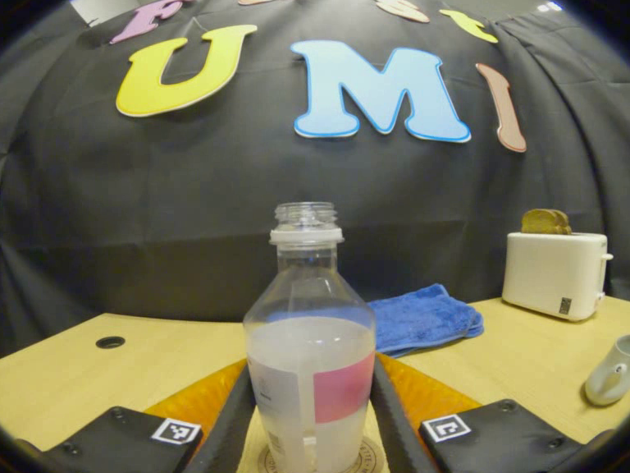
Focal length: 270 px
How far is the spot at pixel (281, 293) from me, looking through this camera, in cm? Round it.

11 cm

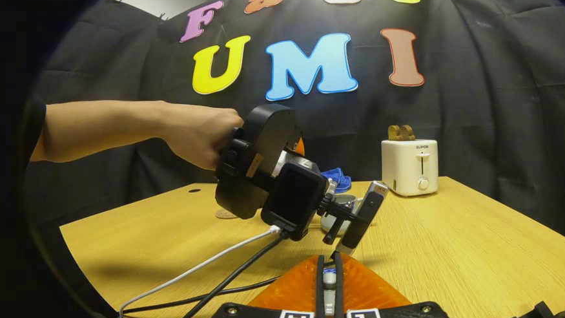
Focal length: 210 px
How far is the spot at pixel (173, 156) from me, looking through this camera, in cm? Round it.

89 cm

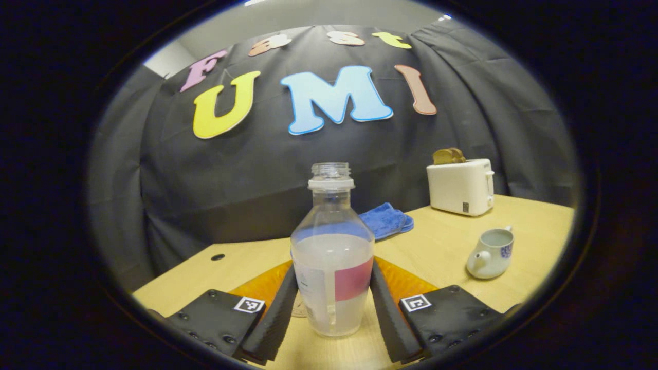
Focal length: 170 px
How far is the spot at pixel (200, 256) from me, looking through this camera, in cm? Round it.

44 cm

